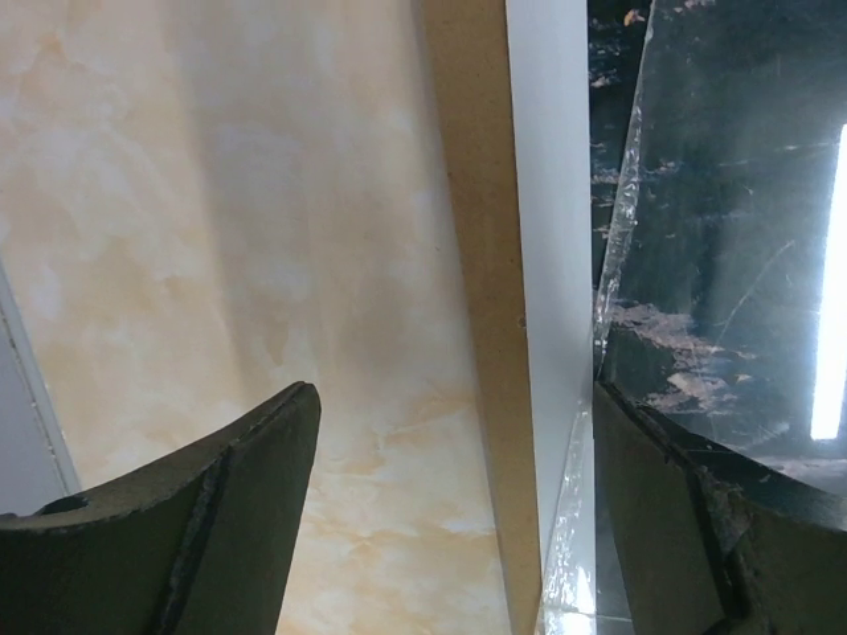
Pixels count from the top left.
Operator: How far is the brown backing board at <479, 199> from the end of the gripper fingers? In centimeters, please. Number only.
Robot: 5.0
